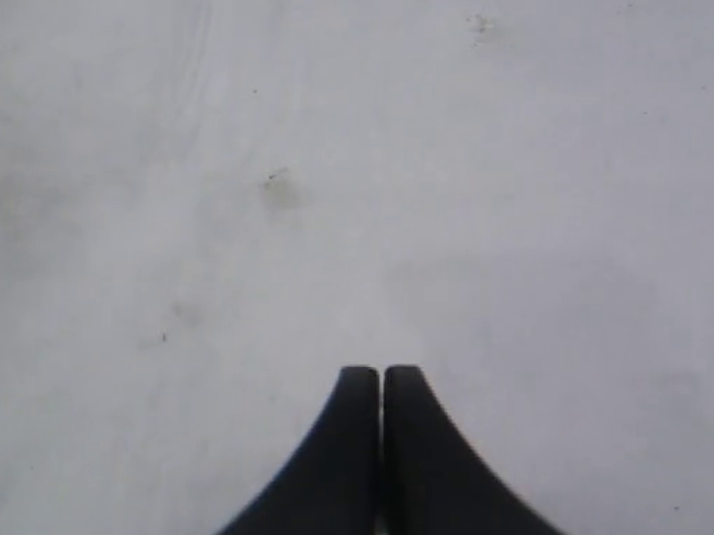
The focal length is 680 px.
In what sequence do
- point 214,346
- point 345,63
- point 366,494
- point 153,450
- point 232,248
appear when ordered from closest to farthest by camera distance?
point 366,494 < point 153,450 < point 214,346 < point 232,248 < point 345,63

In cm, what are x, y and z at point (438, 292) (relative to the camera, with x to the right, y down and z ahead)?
(3.0, 0.9, 24.6)

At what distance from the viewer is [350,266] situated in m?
0.251

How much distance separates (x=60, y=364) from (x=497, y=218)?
0.165m

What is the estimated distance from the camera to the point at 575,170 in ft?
0.945

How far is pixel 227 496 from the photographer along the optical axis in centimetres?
20.1

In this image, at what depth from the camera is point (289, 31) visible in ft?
1.095

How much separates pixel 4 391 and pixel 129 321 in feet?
0.133

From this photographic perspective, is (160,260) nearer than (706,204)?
Yes

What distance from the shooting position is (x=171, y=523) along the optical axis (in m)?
0.196

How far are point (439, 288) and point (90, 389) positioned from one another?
120 mm

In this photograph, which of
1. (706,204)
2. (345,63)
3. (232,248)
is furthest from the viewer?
(345,63)

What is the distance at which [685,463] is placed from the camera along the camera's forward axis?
213 mm

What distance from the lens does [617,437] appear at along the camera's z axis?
0.712 feet

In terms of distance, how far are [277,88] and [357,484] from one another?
0.829ft

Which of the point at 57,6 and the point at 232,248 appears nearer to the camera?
the point at 232,248

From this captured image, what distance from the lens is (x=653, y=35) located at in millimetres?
349

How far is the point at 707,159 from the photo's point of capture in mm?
295

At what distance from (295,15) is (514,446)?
9.37 inches

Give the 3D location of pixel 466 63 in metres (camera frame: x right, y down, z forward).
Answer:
(0.053, -0.100, 0.327)

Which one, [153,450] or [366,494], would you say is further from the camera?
[153,450]

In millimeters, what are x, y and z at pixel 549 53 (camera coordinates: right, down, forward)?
(97, -108, 335)

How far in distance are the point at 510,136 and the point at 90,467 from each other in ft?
0.682
